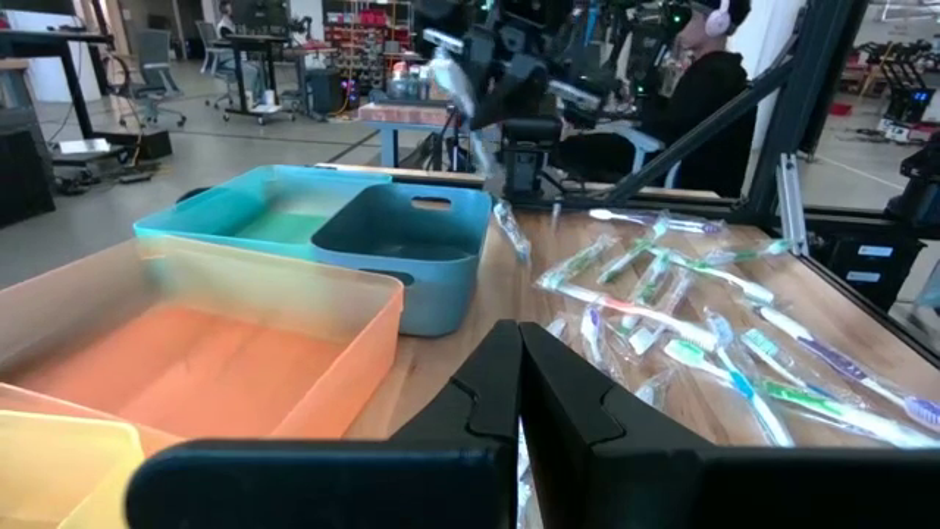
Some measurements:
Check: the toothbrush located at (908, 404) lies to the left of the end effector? nope
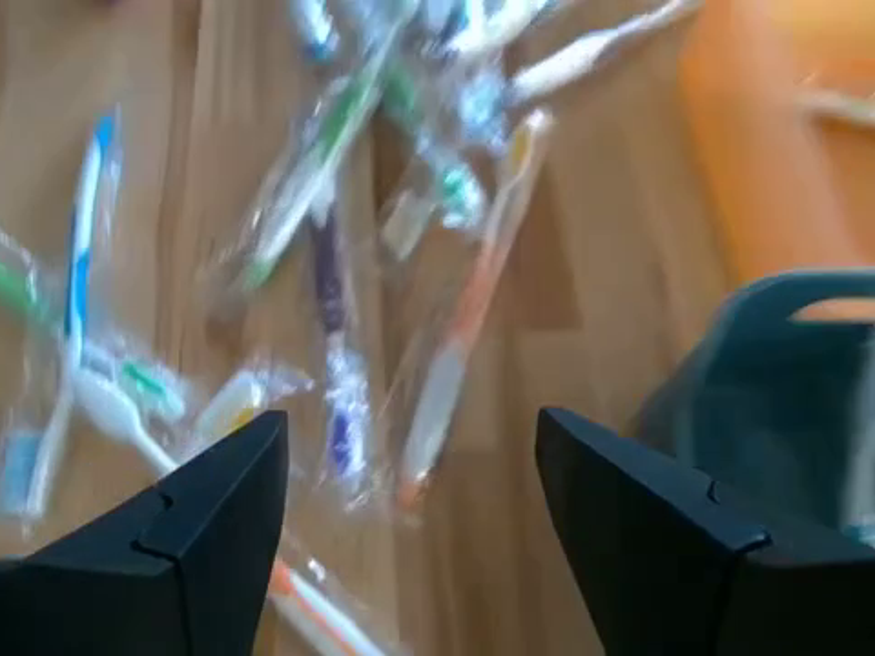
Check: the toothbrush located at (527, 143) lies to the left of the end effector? nope
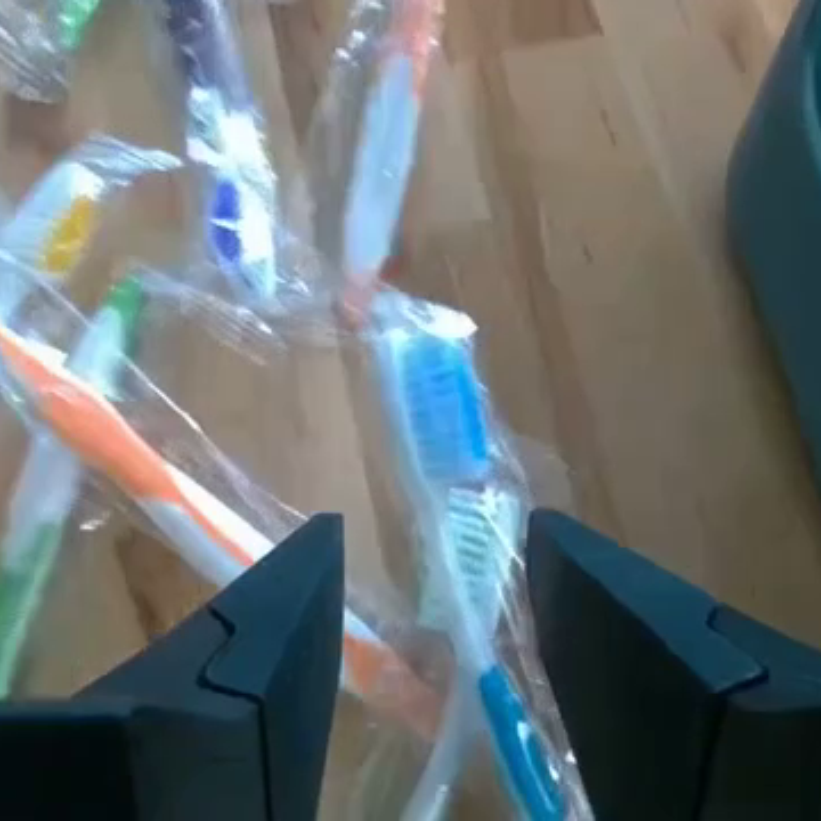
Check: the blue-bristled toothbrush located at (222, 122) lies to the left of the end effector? yep
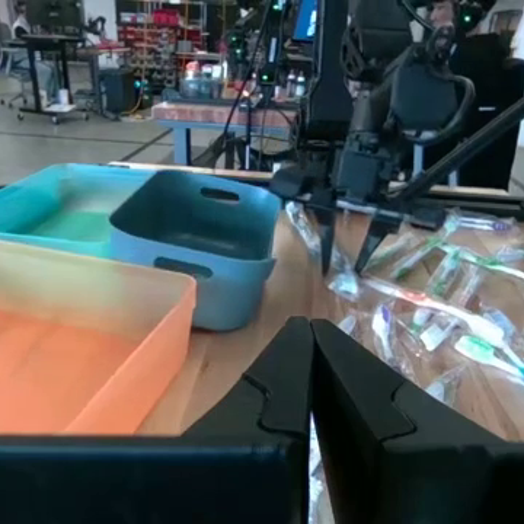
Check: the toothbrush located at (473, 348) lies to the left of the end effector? nope
